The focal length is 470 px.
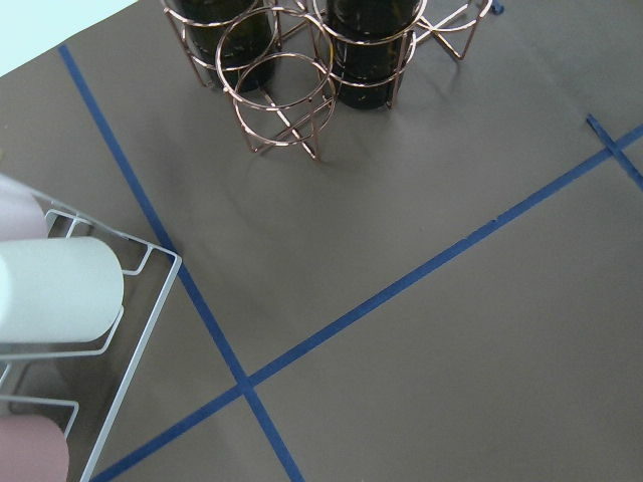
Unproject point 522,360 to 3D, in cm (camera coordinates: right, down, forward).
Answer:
(17.1, 10.0, 39.8)

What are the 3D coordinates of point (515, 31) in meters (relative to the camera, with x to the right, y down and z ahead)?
(0.194, -0.213, 0.468)

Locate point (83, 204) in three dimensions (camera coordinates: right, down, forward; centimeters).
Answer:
(-22.7, -3.8, 44.5)

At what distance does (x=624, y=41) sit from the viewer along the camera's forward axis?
18.13 inches

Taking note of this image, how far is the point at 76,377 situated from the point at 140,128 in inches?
9.43

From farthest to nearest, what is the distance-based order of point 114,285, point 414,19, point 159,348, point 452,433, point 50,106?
point 50,106
point 159,348
point 452,433
point 414,19
point 114,285

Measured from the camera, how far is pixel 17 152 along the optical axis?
0.46 metres

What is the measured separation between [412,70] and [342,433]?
1.133 feet

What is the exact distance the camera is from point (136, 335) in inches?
16.34

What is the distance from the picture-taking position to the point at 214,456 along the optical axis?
0.39 metres

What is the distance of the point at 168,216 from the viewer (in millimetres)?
439

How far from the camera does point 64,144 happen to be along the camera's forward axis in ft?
1.51

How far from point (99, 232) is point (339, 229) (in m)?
0.22

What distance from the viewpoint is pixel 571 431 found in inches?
15.11

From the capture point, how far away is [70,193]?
0.45 metres

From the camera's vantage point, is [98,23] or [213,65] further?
[98,23]

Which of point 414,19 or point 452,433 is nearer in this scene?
point 414,19

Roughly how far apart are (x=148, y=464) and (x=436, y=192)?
1.134ft

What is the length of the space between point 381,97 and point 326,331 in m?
0.22

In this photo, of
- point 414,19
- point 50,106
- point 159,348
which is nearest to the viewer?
point 414,19

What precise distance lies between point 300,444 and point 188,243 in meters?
0.20

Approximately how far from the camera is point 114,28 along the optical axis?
0.49 m
